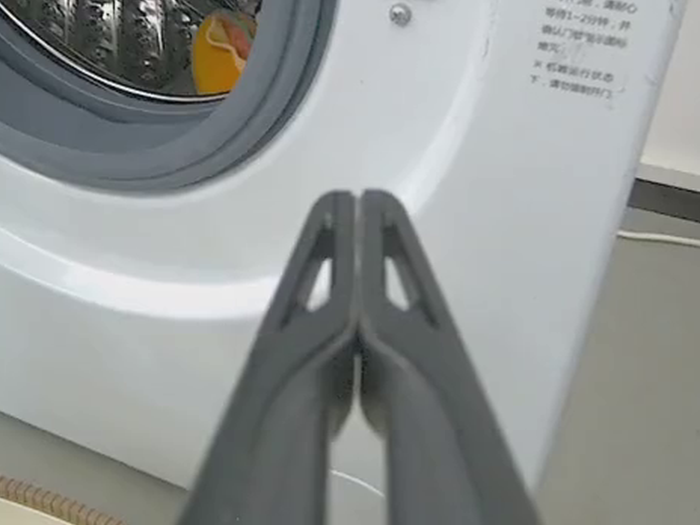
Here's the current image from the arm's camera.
Input: Give the depth of point (132, 450) relative to the camera.
(A) 0.18 m
(B) 1.11 m
(C) 0.60 m
(D) 0.33 m
Output: C
Input: From this vantage point, how far off is point (539, 285)?
(A) 2.12 m
(B) 0.33 m
(C) 0.61 m
(D) 1.14 m
Output: B
Input: Tell me the distance from the viewpoint to point (635, 142).
(A) 0.27 m
(B) 0.78 m
(C) 0.46 m
(D) 0.16 m
Output: A
Input: What's the distance to point (632, 510) from the camera position?
(A) 1.15 m
(B) 0.20 m
(C) 0.36 m
(D) 0.64 m
Output: D
Input: Depth reading at point (130, 415)?
(A) 0.56 m
(B) 0.39 m
Output: A
